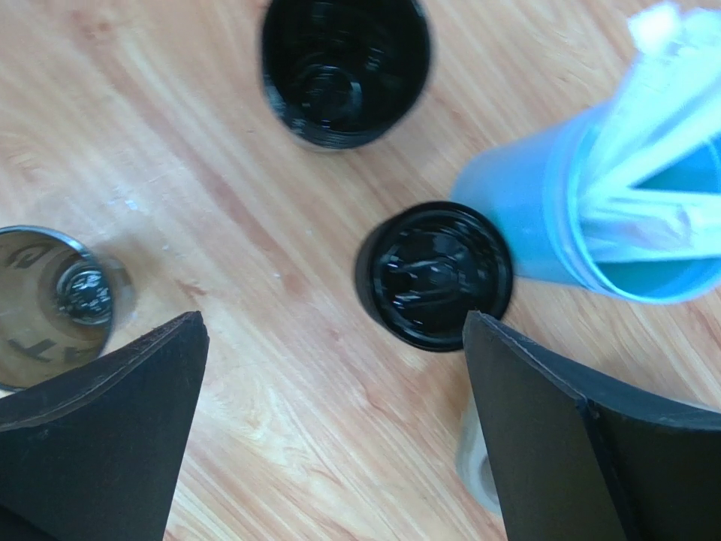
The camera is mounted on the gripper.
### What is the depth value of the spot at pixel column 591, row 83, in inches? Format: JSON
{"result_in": 16}

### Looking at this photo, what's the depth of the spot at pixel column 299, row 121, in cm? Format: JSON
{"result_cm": 24}

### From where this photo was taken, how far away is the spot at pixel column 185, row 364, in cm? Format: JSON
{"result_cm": 13}

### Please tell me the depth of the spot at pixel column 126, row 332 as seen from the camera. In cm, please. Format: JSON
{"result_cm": 34}

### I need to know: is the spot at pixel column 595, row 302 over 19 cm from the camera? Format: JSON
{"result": true}

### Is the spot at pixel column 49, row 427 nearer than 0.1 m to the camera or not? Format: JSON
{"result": true}

